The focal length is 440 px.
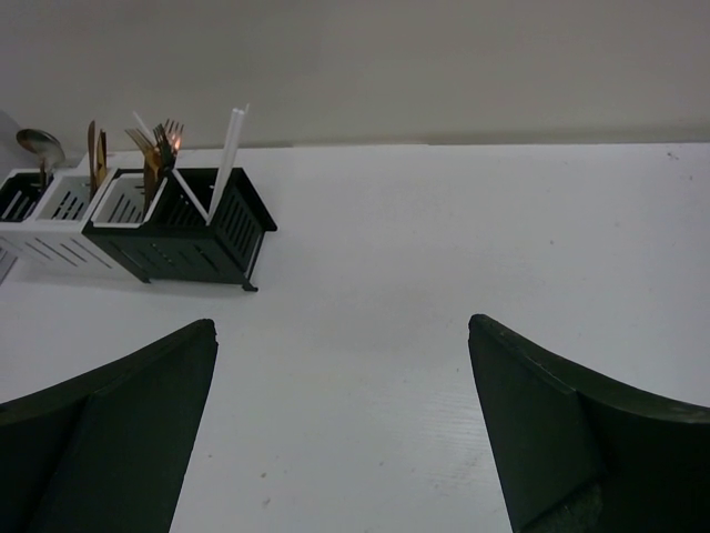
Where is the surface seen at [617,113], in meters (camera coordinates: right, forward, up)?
(0.351, 0.585, 0.210)

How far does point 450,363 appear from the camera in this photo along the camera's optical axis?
1.624ft

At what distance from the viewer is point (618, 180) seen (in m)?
0.575

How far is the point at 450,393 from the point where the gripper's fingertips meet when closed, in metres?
0.365

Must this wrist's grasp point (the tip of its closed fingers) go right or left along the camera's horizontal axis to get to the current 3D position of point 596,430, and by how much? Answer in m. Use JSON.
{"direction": "right", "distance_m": 0.044}

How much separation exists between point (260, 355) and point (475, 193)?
0.361 m

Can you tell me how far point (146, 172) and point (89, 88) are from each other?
273mm

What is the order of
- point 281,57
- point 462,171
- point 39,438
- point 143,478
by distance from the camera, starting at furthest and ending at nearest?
point 462,171 > point 281,57 > point 143,478 > point 39,438

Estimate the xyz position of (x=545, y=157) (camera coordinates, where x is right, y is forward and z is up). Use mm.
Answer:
(266, 617, 159)

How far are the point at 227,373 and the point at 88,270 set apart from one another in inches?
11.41

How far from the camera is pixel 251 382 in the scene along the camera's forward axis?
1.739ft

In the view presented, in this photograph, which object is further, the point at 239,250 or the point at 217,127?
the point at 217,127

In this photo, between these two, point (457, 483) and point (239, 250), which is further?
point (239, 250)

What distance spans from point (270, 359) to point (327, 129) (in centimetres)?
37.2

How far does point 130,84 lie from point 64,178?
18.5 centimetres

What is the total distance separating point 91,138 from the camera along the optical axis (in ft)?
1.830

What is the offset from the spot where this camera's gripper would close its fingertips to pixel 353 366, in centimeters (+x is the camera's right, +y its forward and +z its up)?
(0.1, 36.6, -9.5)

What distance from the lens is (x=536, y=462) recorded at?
93 millimetres

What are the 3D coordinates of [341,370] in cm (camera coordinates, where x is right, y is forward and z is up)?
(-1.9, 51.6, -11.8)

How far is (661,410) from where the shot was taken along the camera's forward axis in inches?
2.67

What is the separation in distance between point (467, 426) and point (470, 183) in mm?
331

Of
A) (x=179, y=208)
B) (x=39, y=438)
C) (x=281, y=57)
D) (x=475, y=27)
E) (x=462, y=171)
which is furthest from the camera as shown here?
(x=462, y=171)

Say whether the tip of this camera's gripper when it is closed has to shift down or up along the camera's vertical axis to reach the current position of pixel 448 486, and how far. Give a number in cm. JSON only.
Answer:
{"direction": "down", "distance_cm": 19.6}

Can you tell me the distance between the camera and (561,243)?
0.544 metres

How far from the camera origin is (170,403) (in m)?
0.111

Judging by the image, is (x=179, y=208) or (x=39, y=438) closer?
(x=39, y=438)

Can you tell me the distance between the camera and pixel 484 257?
55.5 cm
